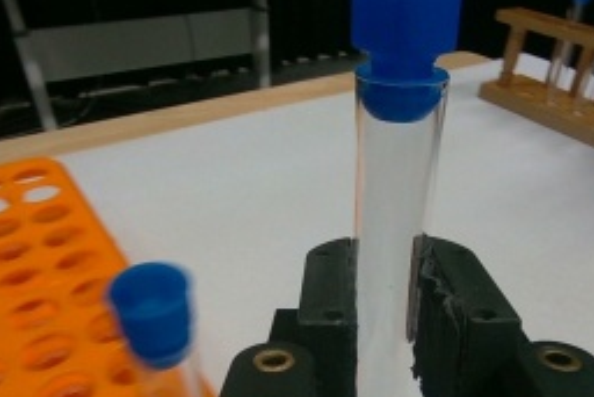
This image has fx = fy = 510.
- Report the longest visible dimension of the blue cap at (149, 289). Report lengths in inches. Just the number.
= 0.8
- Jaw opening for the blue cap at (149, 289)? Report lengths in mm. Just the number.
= 13
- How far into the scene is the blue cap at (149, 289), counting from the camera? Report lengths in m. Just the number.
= 0.101
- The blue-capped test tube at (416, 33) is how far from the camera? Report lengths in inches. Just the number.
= 2.5
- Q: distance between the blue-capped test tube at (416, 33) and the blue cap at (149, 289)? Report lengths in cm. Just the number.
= 7.0
